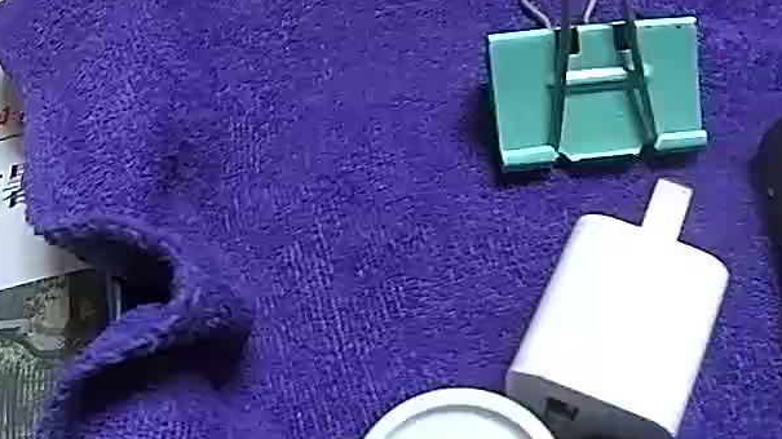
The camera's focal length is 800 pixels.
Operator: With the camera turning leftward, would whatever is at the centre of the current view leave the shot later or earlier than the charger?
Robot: Later
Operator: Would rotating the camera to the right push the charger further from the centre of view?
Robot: No
